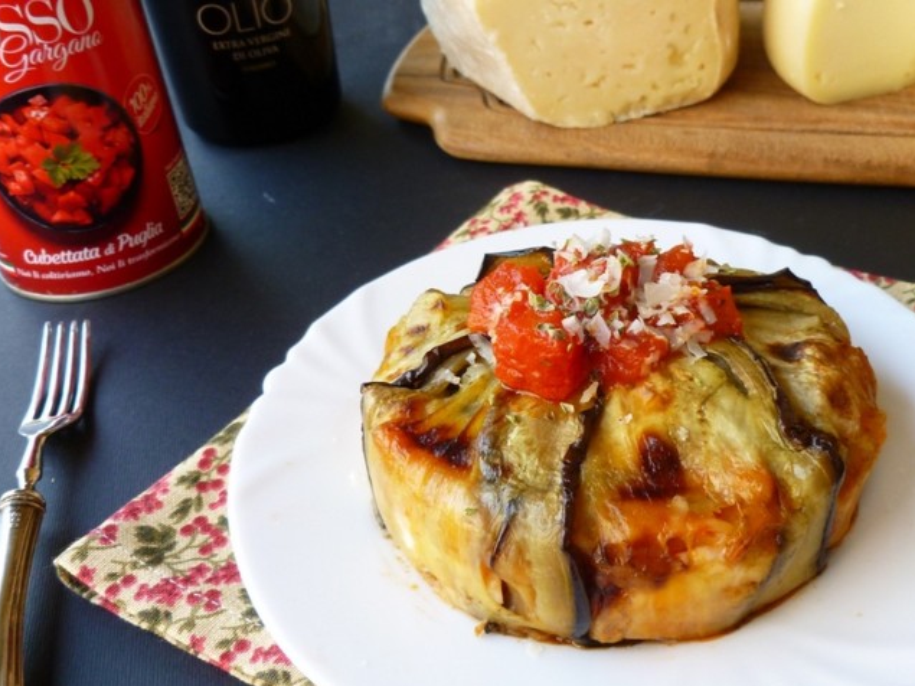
How far off is the chopped tomato piece @ column 538, row 353 from the diced tomato topping @ column 600, row 316 (m)? Round it.
About 0.02m.
Say whether the diced tomato topping @ column 600, row 316 is located less than 0.29m from the camera that shot this. (Y/N)
N
Estimate the camera's range to point column 618, row 389. Measure in m. Round it.
About 0.41m from the camera.
the camera and point column 695, row 300 less than 0.26m apart? (Y/N)
N
